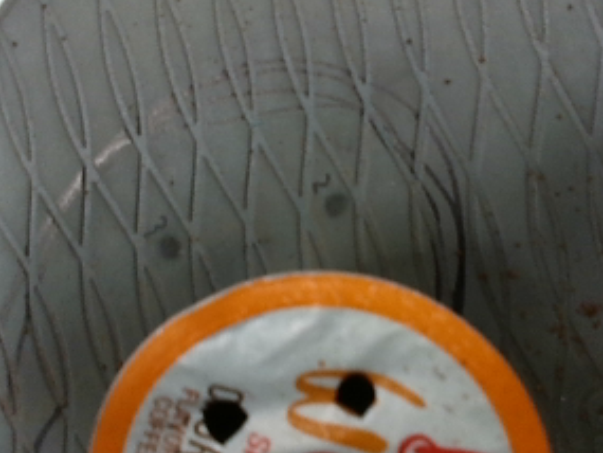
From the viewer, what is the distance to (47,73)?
0.114m

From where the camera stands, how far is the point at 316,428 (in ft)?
0.234

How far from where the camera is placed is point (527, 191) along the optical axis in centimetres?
10.8

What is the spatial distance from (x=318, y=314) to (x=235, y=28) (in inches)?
2.39

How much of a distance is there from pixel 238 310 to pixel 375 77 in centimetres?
5.5

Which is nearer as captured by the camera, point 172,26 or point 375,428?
point 375,428

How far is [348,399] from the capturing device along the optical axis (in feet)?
0.234

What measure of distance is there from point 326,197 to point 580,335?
49 mm

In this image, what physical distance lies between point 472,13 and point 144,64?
0.183ft

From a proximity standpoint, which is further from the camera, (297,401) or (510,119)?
(510,119)

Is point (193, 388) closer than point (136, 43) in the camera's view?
Yes

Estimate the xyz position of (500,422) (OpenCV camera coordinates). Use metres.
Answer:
(0.021, 0.021, 0.069)

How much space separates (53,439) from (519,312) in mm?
86

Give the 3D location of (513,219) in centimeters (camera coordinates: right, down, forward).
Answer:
(3.6, -0.1, 10.9)

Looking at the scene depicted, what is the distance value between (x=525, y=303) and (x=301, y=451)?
0.182 feet

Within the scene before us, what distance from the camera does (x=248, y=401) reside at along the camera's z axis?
0.072m

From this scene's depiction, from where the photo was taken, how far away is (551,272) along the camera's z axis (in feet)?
0.358

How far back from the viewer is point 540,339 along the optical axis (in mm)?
110

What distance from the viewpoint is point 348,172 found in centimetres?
11.1

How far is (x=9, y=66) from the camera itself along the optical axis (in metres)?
0.114

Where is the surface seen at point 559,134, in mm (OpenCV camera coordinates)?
(43, -15, 107)
